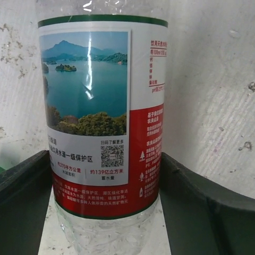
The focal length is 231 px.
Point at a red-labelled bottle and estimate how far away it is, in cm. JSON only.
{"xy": [100, 133], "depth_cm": 9.9}
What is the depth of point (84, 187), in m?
0.108
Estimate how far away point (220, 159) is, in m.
0.151
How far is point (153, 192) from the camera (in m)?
0.120
